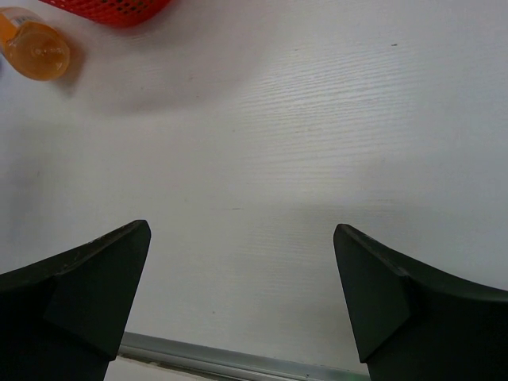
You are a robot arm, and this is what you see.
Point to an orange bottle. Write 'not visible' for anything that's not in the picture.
(x=36, y=49)
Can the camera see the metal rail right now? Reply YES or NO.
YES
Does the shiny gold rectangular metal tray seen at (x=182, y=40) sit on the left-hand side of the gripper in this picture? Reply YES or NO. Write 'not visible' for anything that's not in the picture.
not visible
